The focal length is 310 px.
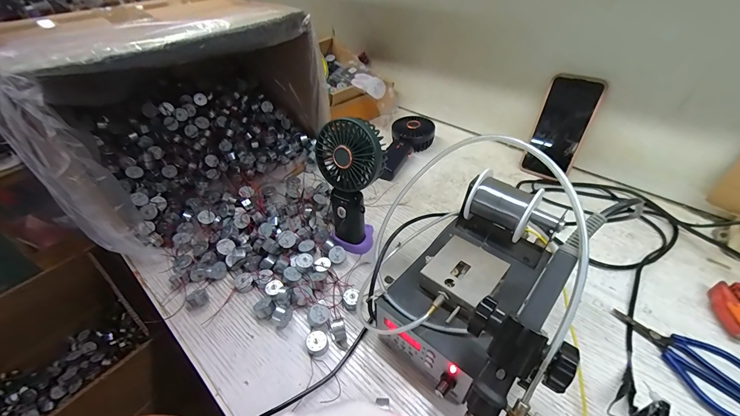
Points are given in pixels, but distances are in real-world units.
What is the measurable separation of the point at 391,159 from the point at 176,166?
37.5 centimetres

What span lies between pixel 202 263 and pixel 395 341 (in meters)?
0.28

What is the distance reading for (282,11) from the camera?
0.44 m

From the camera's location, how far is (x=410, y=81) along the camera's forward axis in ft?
2.51

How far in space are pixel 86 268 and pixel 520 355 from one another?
663 millimetres

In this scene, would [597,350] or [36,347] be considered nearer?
[597,350]

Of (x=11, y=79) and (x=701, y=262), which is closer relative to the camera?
(x=11, y=79)

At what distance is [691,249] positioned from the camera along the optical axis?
436 millimetres

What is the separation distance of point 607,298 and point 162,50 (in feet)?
1.98

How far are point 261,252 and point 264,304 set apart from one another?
0.269 feet

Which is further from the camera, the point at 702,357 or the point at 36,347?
the point at 36,347

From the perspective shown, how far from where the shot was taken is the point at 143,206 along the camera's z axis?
0.45m

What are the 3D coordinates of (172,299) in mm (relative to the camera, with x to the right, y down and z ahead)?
(-248, 115, 395)

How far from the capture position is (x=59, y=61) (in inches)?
11.41

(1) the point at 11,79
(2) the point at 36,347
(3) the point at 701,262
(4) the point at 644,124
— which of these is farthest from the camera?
(2) the point at 36,347

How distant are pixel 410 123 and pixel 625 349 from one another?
1.594 feet

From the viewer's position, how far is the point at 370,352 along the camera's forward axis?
354mm

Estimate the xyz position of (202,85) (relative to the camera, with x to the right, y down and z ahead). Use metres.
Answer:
(-0.337, -0.246, 0.628)

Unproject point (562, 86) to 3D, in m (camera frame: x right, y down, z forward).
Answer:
(0.318, -0.200, 0.518)

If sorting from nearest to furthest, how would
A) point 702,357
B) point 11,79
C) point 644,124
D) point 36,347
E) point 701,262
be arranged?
point 11,79 → point 702,357 → point 701,262 → point 644,124 → point 36,347

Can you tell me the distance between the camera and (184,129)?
0.54 m

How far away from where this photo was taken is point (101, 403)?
41.0 cm

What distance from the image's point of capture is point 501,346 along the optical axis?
20.1 centimetres
